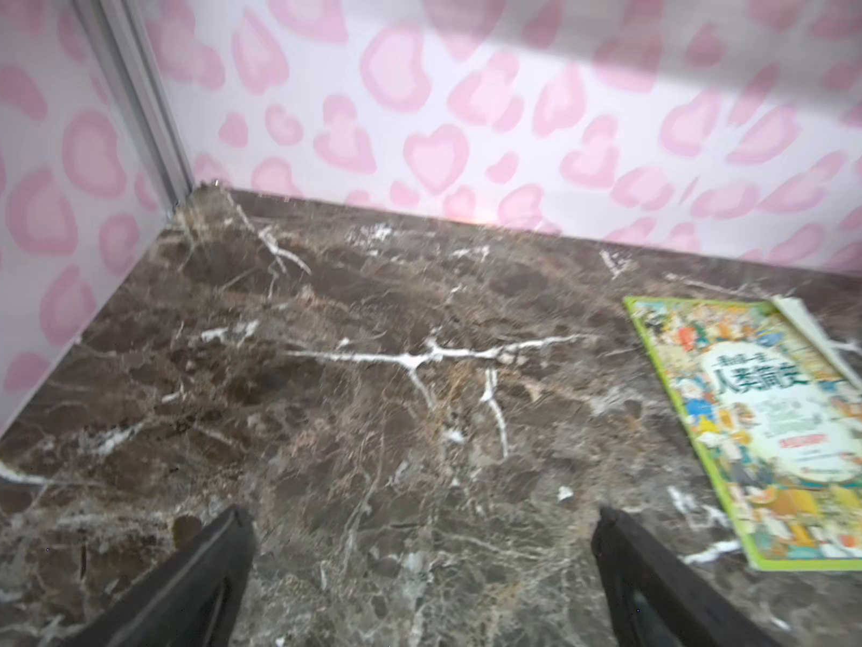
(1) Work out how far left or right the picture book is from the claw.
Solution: Just about 0.30 metres right.
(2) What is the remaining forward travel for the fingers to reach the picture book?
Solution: Around 0.16 metres forward.
